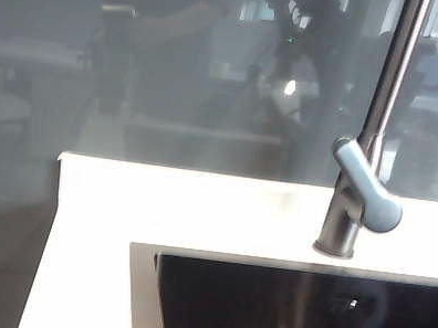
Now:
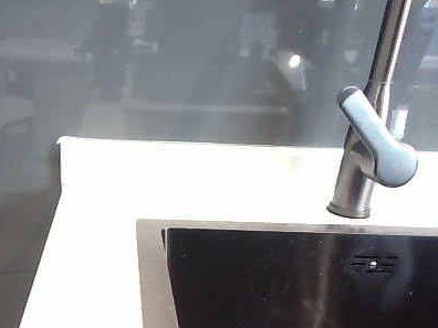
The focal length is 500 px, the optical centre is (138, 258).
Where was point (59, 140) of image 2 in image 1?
[60, 157]
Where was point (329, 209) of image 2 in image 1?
[314, 247]
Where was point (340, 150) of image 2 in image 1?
[330, 190]
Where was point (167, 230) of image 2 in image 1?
[159, 256]
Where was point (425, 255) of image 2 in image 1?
[402, 300]
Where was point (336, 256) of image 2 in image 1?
[318, 295]
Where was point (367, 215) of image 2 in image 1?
[350, 256]
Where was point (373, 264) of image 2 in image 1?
[352, 304]
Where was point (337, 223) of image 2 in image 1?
[322, 263]
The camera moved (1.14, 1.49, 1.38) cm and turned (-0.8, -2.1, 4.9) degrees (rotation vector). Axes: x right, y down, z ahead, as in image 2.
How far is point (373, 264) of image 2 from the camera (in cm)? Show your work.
In image 1: (352, 304)
Lens distortion: small
Without the rotation = (352, 304) rotated by (0.8, 2.1, -4.9) degrees = (377, 278)
Disparity in y = 278 - 264 = 14 px
Pixels from centre = 278 - 258 = 20 px
Depth = (focal length * move down - pixels from centre * move ahead) / disparity = (500 * 1.49 - 20 * 1.38) / 14 = (745 - 27.6) / 14 = 717.4 / 14 = 51.2 cm
